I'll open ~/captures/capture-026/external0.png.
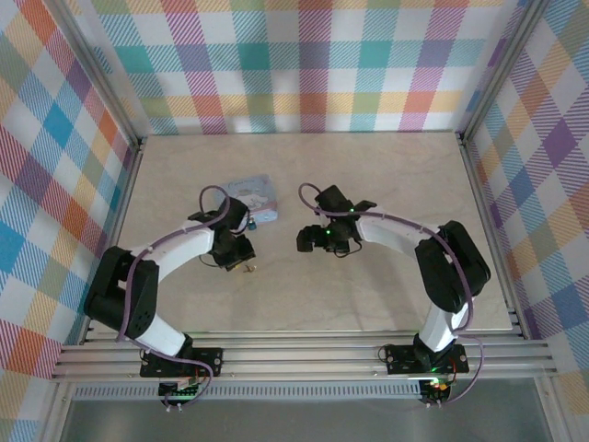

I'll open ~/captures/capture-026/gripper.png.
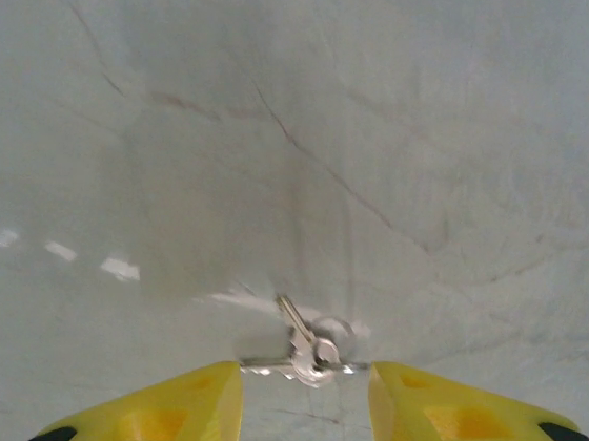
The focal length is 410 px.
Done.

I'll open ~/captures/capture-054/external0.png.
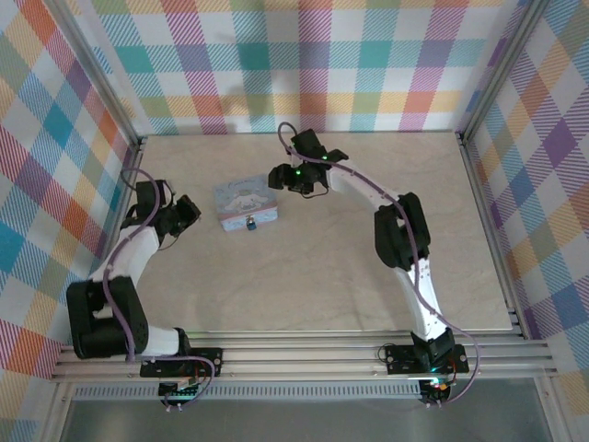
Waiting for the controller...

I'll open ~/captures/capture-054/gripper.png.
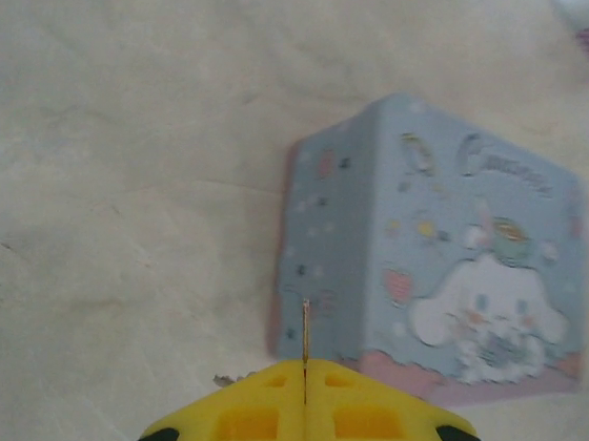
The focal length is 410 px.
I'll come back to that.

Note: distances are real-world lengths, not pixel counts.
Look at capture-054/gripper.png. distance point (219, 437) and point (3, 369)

5.1 inches

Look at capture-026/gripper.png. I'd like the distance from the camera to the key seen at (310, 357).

4.9 inches

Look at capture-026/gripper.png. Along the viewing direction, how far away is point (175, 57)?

3.5 inches

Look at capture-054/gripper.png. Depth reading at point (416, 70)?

11.3 inches

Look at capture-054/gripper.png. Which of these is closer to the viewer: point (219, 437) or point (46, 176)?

point (219, 437)

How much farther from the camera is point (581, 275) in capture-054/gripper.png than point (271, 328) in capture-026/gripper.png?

4.8 inches

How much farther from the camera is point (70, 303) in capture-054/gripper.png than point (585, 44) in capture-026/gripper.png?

2.4 inches

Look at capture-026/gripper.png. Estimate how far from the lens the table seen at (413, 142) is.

4.2 inches

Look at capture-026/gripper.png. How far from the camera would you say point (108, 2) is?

3.3 inches

